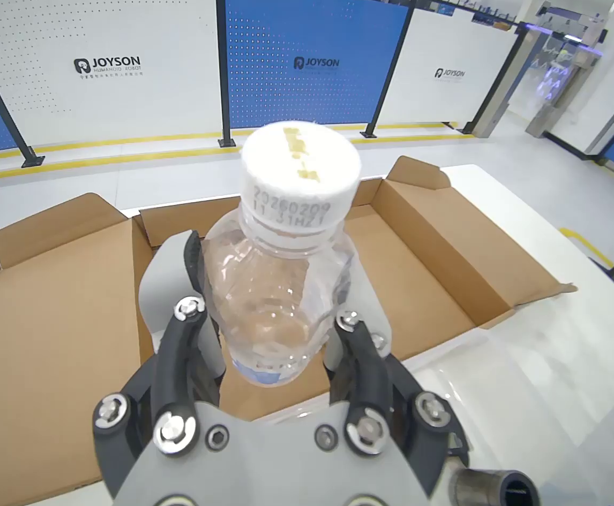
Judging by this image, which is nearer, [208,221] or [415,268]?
[208,221]

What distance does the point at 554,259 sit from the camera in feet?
1.910

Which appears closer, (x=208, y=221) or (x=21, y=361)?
(x=21, y=361)

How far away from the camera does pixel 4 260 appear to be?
0.301 metres

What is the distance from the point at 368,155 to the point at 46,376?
2.702 meters

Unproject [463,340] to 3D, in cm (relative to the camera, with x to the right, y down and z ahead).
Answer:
(17.1, 9.6, 28.8)

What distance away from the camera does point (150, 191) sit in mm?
1652

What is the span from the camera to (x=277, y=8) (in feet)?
5.473

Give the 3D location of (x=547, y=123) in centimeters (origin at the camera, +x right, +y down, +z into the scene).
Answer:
(342.6, -183.8, 372.1)

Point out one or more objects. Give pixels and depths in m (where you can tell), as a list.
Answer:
- clear plastic bottle (277, 299)
- metal cylinder (496, 493): 0.220 m

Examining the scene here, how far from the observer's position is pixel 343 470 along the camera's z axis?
0.175 ft

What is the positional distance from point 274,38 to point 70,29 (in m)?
1.299

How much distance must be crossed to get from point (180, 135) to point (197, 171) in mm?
504

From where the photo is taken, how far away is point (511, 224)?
638 millimetres

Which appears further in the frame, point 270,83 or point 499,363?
point 270,83

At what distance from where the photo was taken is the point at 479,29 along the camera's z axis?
247.7cm

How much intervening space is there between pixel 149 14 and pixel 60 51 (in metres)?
0.602

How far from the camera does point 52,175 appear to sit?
1568 millimetres
